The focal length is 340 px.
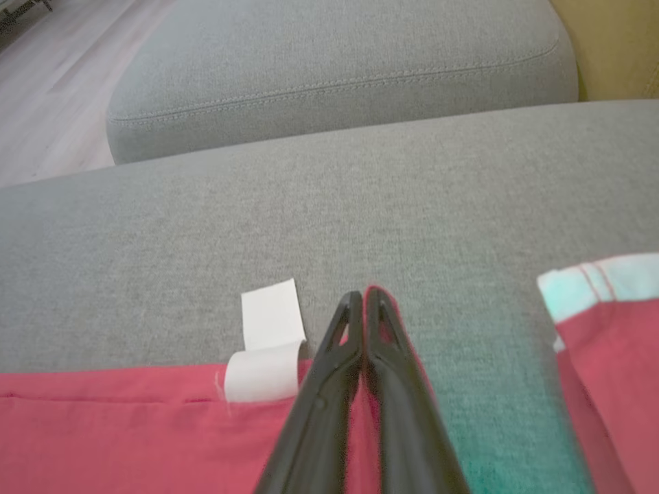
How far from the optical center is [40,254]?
21.2 cm

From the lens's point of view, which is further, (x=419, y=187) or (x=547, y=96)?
(x=547, y=96)

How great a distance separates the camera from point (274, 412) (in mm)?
114

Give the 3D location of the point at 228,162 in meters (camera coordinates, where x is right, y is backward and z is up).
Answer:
(-0.069, -0.246, 0.058)

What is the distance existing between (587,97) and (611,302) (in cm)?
36.7

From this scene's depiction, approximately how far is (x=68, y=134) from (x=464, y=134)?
54.14 inches

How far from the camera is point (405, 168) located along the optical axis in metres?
0.20

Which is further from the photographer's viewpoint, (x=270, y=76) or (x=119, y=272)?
(x=270, y=76)

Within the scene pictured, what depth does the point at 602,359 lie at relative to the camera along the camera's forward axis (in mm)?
78

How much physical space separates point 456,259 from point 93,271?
0.616 ft

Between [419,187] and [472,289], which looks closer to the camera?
[472,289]

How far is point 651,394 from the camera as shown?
2.75 inches

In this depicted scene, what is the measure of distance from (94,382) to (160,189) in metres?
0.13

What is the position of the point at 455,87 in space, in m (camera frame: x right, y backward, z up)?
(0.120, -0.324, 0.152)

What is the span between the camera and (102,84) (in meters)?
1.36

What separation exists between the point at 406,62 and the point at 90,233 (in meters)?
0.30

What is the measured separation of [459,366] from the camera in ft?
0.38

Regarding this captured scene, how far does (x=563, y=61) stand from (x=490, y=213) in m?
0.28

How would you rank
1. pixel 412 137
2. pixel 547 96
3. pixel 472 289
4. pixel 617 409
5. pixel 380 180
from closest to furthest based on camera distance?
1. pixel 617 409
2. pixel 472 289
3. pixel 380 180
4. pixel 412 137
5. pixel 547 96

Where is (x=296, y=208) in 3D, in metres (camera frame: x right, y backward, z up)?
(-0.017, -0.189, 0.021)

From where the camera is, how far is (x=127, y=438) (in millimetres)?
121

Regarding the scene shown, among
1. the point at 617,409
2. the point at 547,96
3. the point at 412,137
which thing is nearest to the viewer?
the point at 617,409

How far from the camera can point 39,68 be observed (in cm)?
165.7
